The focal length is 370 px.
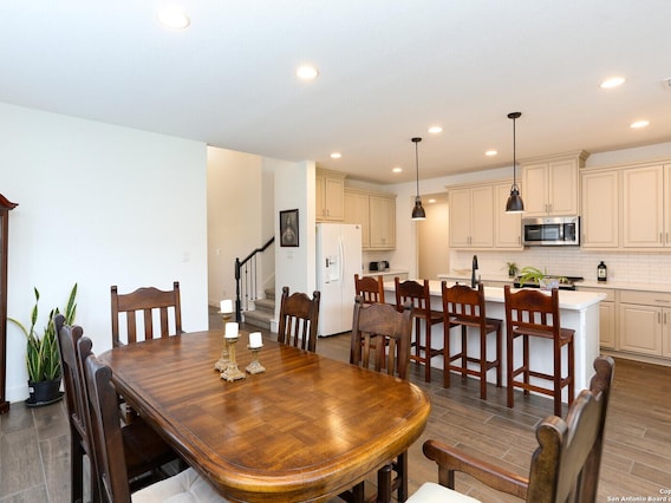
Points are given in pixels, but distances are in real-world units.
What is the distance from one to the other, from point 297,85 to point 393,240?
470cm

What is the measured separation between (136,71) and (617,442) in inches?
164

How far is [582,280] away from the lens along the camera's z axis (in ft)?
16.4

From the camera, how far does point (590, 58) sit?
245 centimetres

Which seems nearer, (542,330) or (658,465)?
(658,465)

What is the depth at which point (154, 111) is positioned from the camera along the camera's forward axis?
3320 mm

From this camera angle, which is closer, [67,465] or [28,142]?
[67,465]

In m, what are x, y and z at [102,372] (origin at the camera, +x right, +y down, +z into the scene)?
(-0.64, 0.33, 1.01)

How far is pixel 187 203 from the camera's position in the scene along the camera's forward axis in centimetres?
424

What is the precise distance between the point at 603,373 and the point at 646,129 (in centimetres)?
428

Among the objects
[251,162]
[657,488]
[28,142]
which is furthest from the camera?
[251,162]

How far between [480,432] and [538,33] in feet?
8.55

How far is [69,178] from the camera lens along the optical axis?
11.4 ft

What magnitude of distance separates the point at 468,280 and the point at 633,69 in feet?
11.5

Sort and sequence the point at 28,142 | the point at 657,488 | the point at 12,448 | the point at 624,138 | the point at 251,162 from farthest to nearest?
1. the point at 251,162
2. the point at 624,138
3. the point at 28,142
4. the point at 12,448
5. the point at 657,488

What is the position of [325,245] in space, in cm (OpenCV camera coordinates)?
(-15, -9, 542)

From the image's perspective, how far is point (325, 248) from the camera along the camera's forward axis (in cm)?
542

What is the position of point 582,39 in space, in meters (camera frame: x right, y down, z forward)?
(1.47, -1.26, 2.22)

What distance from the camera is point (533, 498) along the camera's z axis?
28.5 inches

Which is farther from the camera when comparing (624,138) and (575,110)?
(624,138)

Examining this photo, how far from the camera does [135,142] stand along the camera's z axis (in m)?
3.86

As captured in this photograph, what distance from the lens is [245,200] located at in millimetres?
7350

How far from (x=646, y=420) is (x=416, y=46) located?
320cm
